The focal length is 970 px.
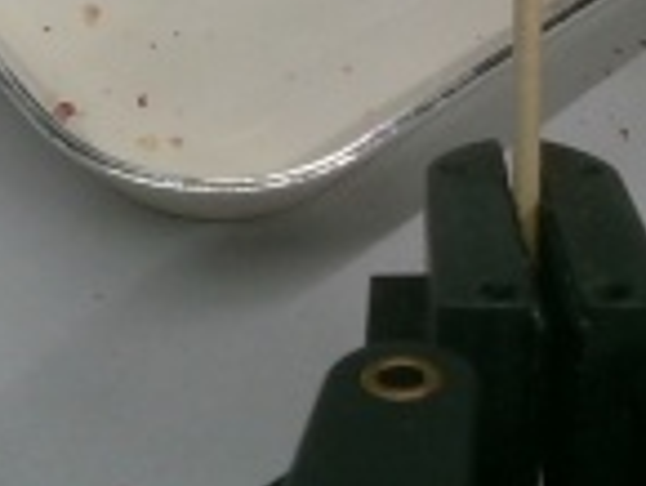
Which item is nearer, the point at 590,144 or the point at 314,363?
the point at 314,363

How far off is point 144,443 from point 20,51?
0.065m

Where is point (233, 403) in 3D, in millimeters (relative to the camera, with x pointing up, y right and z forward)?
(-20, -11, 128)

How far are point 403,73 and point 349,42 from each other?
0.010 m

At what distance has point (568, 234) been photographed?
0.082m

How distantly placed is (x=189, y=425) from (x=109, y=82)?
0.055 m

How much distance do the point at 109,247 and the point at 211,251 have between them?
0.014m

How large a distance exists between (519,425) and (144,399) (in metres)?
0.063

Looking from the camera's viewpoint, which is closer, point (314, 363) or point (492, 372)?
point (492, 372)

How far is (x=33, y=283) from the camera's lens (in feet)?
0.441

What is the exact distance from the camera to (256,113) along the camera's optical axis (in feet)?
0.487

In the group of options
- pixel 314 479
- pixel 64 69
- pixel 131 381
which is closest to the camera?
pixel 314 479

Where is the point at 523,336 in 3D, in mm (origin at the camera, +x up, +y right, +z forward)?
(-7, 16, 75)

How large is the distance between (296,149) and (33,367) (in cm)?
4.8

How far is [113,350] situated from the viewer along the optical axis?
13.0cm

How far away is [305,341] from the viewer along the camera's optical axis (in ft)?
0.436

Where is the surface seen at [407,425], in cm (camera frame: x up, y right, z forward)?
(-1.2, 0.6, 6.5)

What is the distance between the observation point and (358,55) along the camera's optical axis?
156 mm

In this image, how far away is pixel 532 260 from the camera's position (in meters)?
0.088

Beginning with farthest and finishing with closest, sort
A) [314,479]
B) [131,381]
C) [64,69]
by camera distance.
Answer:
1. [64,69]
2. [131,381]
3. [314,479]

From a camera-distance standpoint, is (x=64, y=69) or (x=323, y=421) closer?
(x=323, y=421)

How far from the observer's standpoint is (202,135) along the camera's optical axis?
14.6 centimetres

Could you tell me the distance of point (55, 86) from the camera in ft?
0.484
